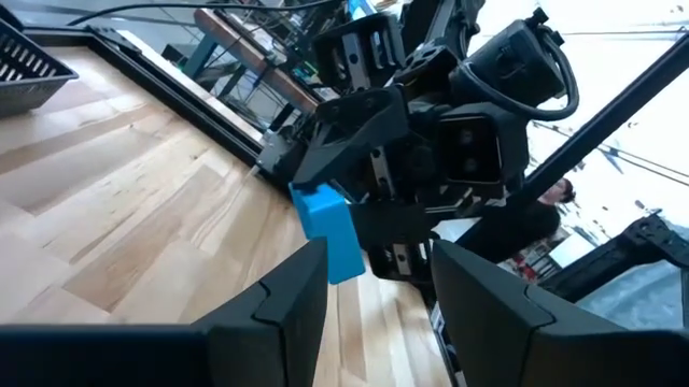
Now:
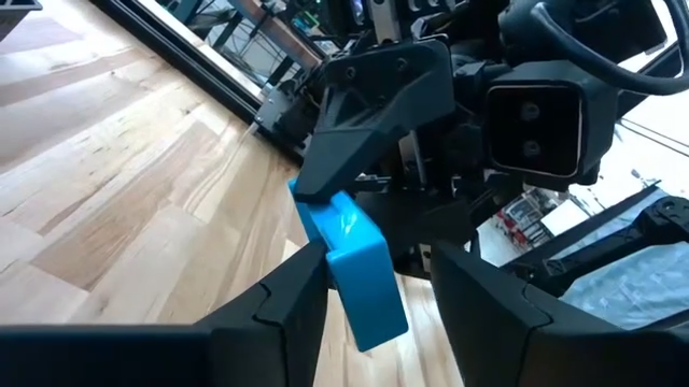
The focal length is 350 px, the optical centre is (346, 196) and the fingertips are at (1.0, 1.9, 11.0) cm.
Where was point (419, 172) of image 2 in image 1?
[389, 185]
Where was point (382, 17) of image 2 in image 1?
[357, 73]
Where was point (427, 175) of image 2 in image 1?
[396, 188]
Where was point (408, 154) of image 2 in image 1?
[380, 172]
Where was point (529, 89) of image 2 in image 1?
[463, 121]
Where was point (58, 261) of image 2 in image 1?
[85, 287]
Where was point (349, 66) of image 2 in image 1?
[334, 105]
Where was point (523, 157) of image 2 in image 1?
[465, 172]
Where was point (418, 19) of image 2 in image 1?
[391, 78]
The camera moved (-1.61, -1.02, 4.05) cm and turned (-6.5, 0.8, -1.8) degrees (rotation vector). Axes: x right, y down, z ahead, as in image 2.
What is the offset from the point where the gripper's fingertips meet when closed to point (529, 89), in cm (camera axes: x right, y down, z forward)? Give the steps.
In image 1: (463, 121)
Lens distortion: small
With the camera's turn undone = (463, 121) rotated by (6.5, -0.8, 1.8) degrees = (464, 83)
Shift in x = 464 − 529 = -65 px
Pixels from centre = 464 − 346 = 118 px
Depth = (focal length × move right − pixels from centre × move ahead) ÷ shift = (350 × (-1.61) − 118 × 4.05) ÷ (-65) = (-563.5 − 477.9) ÷ (-65) = -1041.4 ÷ (-65) = 16.0 cm
Right of the camera = (x − centre x) × depth ÷ focal length = (529 − 346) × 16.0 ÷ 350 = 8.4 cm
Down from the camera = (y − centre y) × depth ÷ focal length = (89 − 196) × 16.0 ÷ 350 = -4.9 cm
From the fingertips = (right, down, depth) − fingertips = (8.4, -4.9, 16.0) − (1.0, 1.9, 11.0) = (7.4, -6.8, 5.0) cm
If I closed now, would that point be between the fingertips? no
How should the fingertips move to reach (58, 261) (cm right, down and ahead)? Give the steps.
In image 1: (85, 287)
Lens distortion: small
With the camera's turn undone = (85, 287) rotated by (6.5, -0.8, 1.8) degrees = (81, 238)
Shift in x = 81 − 58 = 23 px
Pixels from centre = 81 − 346 = -265 px
Depth = (focal length × move right − pixels from centre × move ahead) ÷ shift = (350 × (-1.61) − (-265) × 4.05) ÷ 23 = (-563.5 − (-1073.25)) ÷ 23 = 509.75 ÷ 23 = 22.2 cm
Right of the camera ≈ -18.6 cm
Down from the camera ≈ 4.2 cm
From the fingertips = (right, down, depth) − fingertips = (-18.6, 4.2, 22.2) − (1.0, 1.9, 11.0) = (-19.6, 2.3, 11.2) cm
If I closed now, would that point be between the fingertips? no
